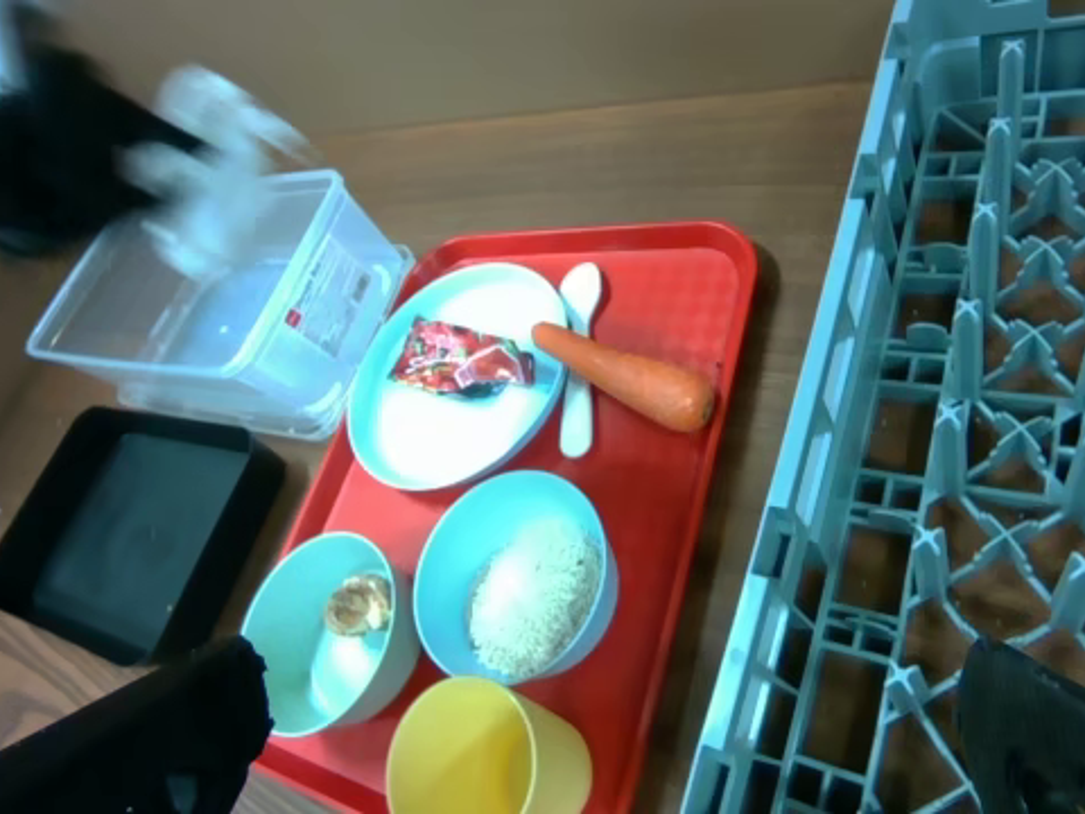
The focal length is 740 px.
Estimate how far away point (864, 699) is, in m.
0.338
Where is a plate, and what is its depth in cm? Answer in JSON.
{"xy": [432, 439], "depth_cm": 52.4}
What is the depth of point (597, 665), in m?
0.400
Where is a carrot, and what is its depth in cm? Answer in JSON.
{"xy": [665, 392], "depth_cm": 42.4}
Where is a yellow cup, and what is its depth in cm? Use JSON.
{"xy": [489, 756], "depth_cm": 35.7}
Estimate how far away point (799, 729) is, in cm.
33.4
